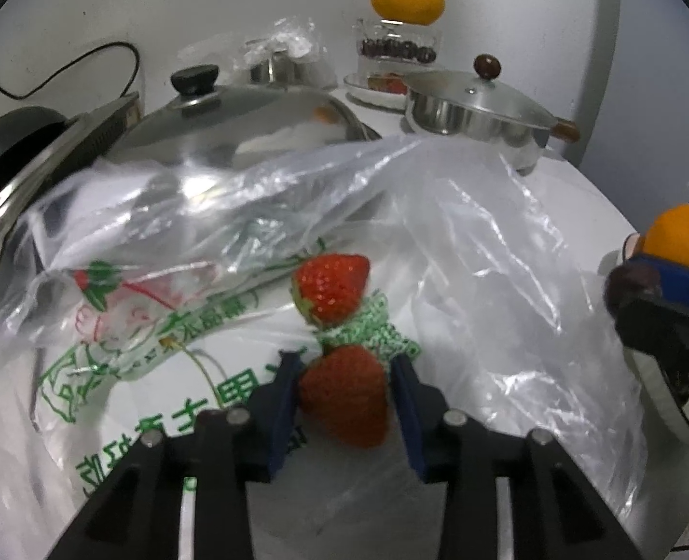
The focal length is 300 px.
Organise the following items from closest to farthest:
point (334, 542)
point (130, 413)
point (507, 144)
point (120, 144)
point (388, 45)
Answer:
1. point (334, 542)
2. point (130, 413)
3. point (120, 144)
4. point (507, 144)
5. point (388, 45)

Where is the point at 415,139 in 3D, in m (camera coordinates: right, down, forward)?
(0.028, -0.055, 0.105)

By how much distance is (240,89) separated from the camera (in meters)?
0.216

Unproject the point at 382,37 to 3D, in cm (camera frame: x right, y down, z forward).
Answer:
(5.1, -32.4, 29.5)

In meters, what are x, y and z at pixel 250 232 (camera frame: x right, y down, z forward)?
(-0.035, -0.018, 0.106)

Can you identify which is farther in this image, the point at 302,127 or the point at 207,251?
the point at 302,127

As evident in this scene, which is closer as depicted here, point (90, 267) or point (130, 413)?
point (90, 267)

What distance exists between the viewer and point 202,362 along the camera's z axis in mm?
130

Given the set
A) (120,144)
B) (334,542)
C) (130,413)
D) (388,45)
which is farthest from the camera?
(388,45)

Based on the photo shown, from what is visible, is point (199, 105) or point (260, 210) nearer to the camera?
point (260, 210)

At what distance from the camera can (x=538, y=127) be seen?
0.640 ft

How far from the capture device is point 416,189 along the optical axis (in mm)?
119

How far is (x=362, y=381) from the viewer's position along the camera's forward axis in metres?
0.099

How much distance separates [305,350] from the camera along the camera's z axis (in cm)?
13.5

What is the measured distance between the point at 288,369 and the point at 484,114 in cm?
23.3

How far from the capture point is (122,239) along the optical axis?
0.092m

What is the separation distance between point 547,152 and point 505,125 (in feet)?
0.630

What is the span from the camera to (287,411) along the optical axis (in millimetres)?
88

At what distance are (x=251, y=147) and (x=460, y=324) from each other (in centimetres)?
16.3

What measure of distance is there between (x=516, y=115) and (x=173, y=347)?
1.081 feet

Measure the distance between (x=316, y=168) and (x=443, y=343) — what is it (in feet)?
0.318

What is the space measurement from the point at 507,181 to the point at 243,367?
0.462 feet

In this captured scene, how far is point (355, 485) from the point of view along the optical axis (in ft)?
0.315
